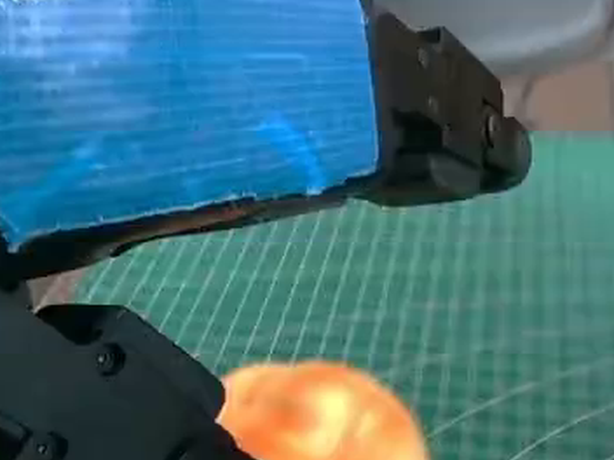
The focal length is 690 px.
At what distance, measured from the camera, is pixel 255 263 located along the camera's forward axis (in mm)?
295

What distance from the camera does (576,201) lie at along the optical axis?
29.8 centimetres

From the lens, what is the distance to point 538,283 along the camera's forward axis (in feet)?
0.861

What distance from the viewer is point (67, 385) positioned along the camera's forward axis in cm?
8.0

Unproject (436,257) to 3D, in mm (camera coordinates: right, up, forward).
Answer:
(54, -11, 282)

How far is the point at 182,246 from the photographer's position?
310 mm

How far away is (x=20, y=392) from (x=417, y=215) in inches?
9.63

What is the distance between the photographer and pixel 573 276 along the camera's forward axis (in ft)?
0.861

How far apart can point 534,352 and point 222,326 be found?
0.389 ft

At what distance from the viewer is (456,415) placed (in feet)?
0.725

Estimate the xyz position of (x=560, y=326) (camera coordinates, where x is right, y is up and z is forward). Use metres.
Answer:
(0.094, -0.036, 0.244)

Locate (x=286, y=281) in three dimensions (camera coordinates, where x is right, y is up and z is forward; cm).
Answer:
(-0.8, -2.1, 28.3)

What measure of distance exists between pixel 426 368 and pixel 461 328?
2.3cm

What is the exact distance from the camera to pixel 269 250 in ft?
0.983

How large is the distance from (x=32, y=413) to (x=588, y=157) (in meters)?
0.301

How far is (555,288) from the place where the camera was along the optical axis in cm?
25.9
